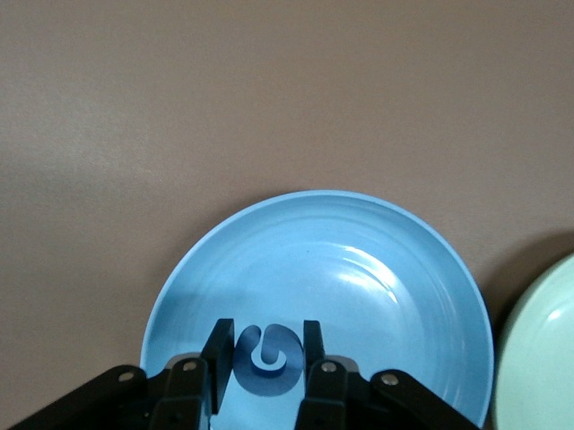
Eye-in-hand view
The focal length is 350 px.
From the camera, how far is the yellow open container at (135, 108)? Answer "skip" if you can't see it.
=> skip
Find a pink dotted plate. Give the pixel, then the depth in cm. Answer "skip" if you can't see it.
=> skip
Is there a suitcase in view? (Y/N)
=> N
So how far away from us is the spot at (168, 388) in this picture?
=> 10.3 centimetres
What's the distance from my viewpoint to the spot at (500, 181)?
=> 23.2 centimetres
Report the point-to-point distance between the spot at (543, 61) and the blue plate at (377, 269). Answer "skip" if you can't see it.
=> 18.5 centimetres
